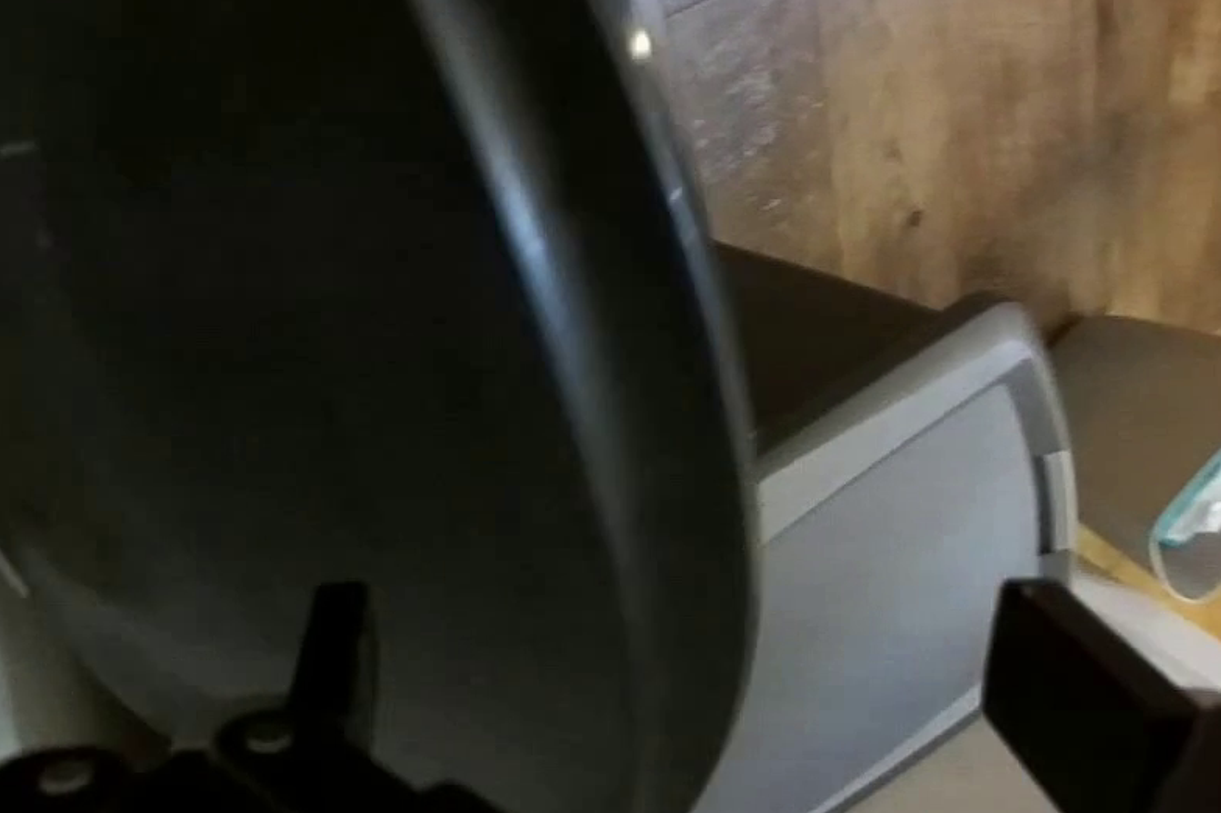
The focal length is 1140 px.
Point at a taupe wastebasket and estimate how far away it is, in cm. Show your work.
Location: (1140, 407)
Opposite edges: (1163, 585), (1215, 336)
Span in the image = sqrt((1215 - 1163)^2 + (585 - 336)^2) = 254 px
Actual span ≈ 30.8 cm
Depth = focal length * actual span / span in the image = 1140 * 30.8 / 254 = 138.2 cm
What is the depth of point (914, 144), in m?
1.253
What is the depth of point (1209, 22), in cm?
133.9
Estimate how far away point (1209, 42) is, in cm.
135.2
